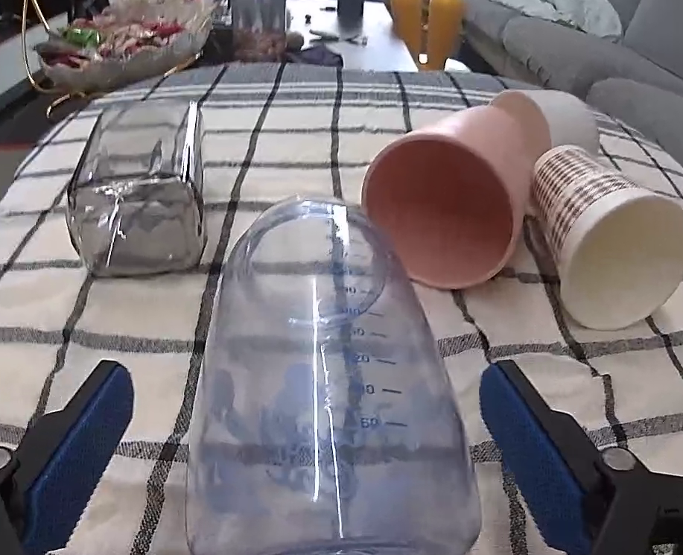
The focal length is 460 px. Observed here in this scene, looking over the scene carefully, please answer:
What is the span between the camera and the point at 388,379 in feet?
0.34

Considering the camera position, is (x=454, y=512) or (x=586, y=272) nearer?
(x=454, y=512)

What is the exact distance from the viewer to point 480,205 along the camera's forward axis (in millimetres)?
201

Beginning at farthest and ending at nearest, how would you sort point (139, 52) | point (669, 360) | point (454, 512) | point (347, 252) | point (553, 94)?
point (139, 52) → point (553, 94) → point (669, 360) → point (347, 252) → point (454, 512)

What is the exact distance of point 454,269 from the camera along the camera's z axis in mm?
208

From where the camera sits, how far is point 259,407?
9.8cm

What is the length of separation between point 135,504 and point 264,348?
7.5 cm

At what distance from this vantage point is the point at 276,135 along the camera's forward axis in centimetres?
32.6

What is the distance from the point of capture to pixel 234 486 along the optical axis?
8.7 centimetres

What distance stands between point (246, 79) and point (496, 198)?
326 mm

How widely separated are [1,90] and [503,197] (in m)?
1.99

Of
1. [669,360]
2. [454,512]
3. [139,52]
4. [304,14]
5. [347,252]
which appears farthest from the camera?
[304,14]

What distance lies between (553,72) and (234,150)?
1.18 meters

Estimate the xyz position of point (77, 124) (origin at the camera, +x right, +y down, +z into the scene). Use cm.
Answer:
(-23.1, -13.1, 33.6)

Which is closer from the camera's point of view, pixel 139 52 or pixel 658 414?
pixel 658 414

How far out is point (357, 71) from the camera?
444 mm

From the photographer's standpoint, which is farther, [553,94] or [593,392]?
[553,94]

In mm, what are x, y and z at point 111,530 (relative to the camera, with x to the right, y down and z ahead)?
(-70, 82, 116)

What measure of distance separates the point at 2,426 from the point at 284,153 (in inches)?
9.51

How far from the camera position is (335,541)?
0.256ft

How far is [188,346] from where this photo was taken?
177 mm

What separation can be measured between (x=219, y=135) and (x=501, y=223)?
225 millimetres

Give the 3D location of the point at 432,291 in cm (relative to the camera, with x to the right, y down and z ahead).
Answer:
(4.2, 0.7, 21.1)
